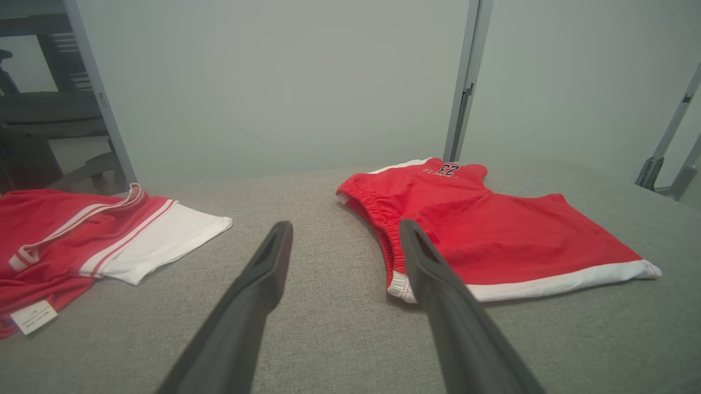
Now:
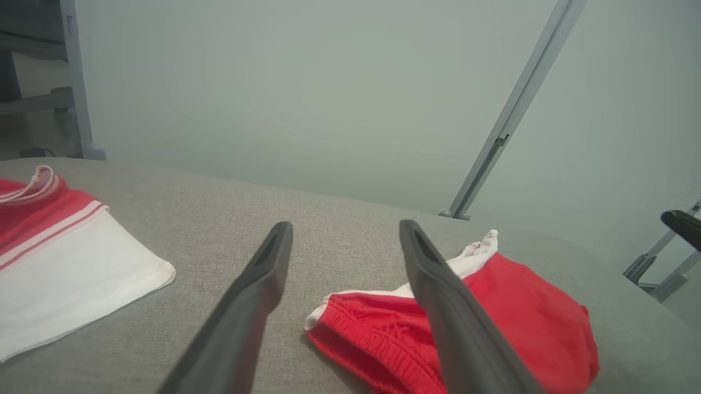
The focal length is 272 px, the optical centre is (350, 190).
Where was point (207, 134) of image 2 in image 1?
[224, 154]
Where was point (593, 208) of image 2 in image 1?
[579, 128]
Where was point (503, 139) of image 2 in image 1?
[469, 88]
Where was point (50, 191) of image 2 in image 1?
[141, 198]
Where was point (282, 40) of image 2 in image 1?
[262, 63]
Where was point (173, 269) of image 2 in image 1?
[230, 219]
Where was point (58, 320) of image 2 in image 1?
[174, 252]
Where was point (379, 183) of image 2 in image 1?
[374, 157]
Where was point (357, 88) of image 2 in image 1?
[331, 84]
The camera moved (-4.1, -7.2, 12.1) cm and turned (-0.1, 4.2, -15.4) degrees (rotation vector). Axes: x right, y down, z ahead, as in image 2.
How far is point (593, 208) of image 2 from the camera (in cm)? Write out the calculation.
In image 1: (579, 128)
Lens distortion: too large to triangulate
Depth by eye ≈ 91.8 cm
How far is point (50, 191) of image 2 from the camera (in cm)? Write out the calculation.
In image 1: (141, 198)
Lens distortion: too large to triangulate
Depth by eye ≈ 22.8 cm
